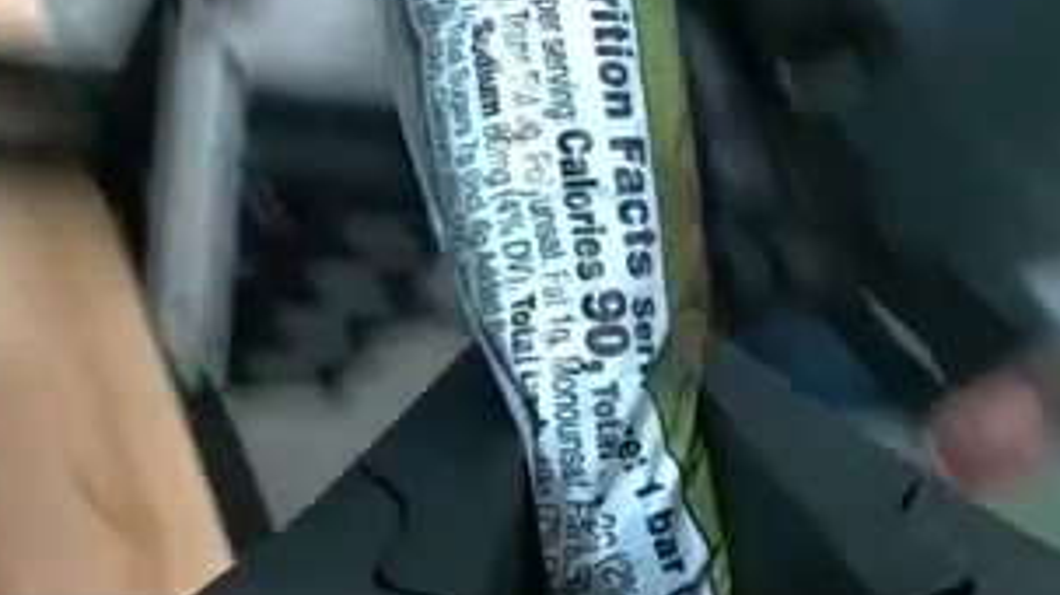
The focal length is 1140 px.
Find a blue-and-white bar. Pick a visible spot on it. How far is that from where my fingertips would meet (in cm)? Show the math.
Where the fingertips would meet: at (625, 391), depth ≈ 11.0 cm
Blue-and-white bar: at (536, 152), depth ≈ 8.4 cm
Ahead = object depth − fingertip depth = 8.4 − 11.0 = -2.6 cm
Right of the fingertips ≈ -0.9 cm
Down from the fingertips ≈ -2.2 cm
Straight-line distance = √(ahead² + right² + down²) = √((-2.6)² + (-0.9)² + (-2.2)²) = 3.5 cm
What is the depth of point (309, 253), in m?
0.636
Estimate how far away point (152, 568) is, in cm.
41.5
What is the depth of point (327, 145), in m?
0.616
